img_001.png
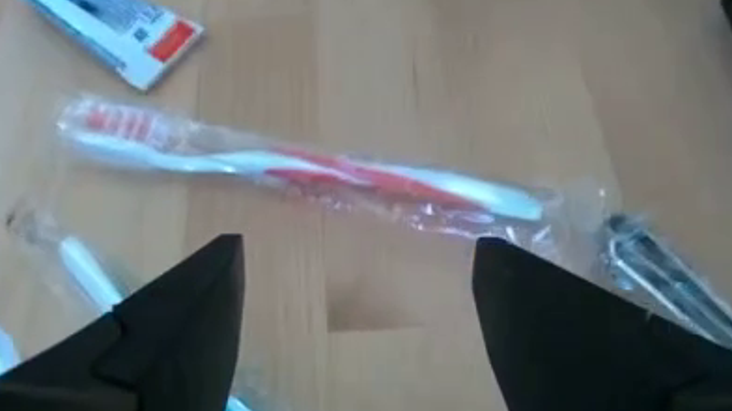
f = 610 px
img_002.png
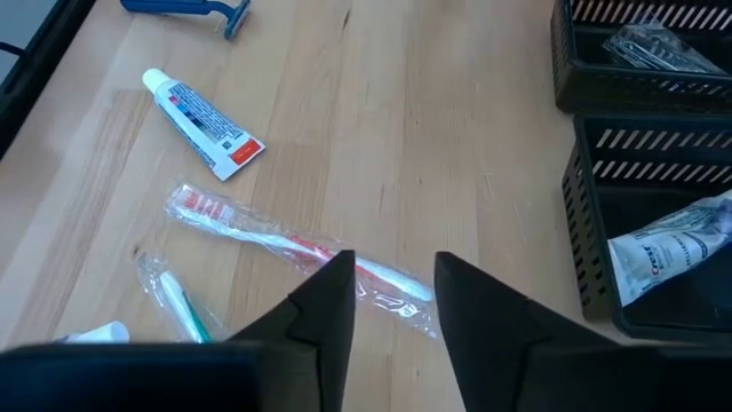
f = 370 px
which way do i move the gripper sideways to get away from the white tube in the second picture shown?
right

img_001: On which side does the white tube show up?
left

